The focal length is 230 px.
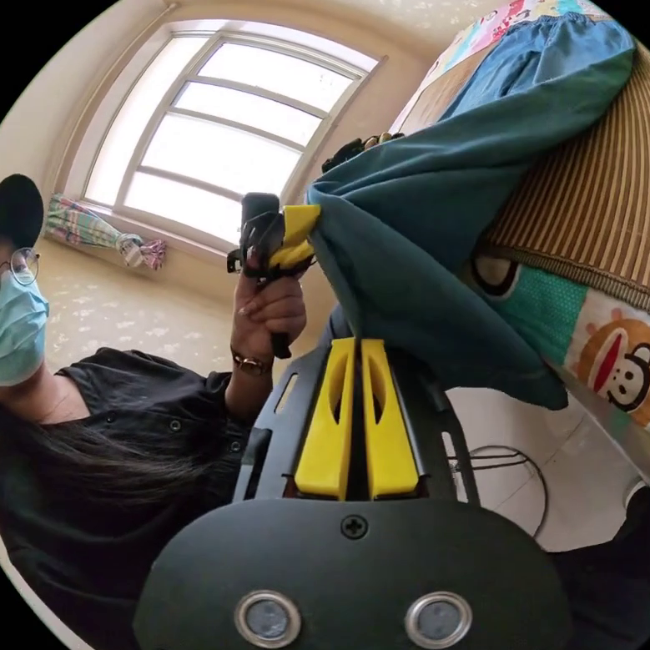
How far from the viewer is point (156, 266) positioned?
1322 millimetres

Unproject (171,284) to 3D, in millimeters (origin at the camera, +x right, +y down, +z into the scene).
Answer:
(-1065, -293, 1440)

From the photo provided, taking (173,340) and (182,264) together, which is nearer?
(173,340)

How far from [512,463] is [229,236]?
1.871 metres

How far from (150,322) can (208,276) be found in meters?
0.558

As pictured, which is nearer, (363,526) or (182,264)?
(363,526)

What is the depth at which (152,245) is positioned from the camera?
4.167 ft

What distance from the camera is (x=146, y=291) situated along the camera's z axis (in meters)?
1.245

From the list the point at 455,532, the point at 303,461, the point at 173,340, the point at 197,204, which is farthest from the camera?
the point at 197,204

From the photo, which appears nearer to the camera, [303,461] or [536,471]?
[303,461]

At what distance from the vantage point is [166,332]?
3.462ft

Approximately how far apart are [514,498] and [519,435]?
17.9 centimetres

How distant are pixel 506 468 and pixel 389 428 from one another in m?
0.678

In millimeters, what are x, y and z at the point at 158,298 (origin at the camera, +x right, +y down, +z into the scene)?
(-1027, -182, 1250)

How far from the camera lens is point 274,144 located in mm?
1323

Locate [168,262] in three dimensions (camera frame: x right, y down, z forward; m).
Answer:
(-1.085, -0.448, 1.419)

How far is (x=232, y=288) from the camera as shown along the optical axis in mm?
1550

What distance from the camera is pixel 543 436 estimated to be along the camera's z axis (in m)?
0.392

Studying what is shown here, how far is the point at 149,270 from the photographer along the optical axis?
1.373m

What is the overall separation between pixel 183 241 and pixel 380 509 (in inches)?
69.34

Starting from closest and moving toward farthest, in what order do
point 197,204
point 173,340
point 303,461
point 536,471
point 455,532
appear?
point 455,532
point 303,461
point 536,471
point 173,340
point 197,204

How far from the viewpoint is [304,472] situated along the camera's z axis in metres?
0.059

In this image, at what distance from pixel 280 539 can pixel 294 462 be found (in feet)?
0.081
